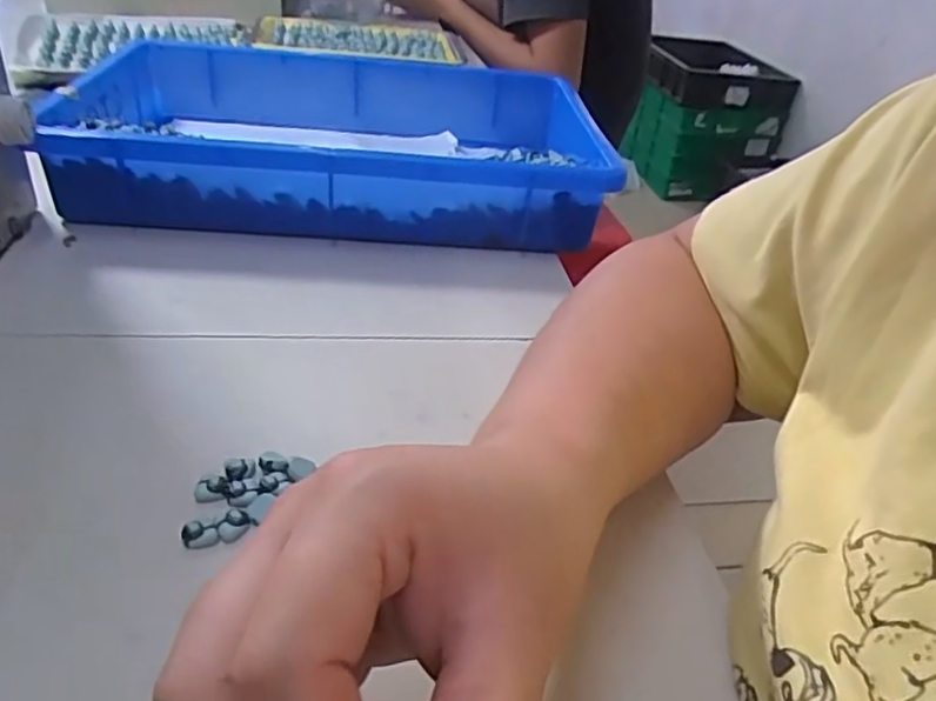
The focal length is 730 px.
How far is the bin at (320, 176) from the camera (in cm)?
55.0
